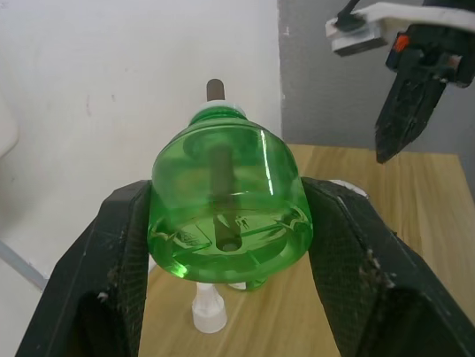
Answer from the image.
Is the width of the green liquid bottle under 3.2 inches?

yes

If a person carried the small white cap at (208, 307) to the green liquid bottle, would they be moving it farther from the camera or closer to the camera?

closer

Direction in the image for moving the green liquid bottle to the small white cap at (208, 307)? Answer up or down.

down

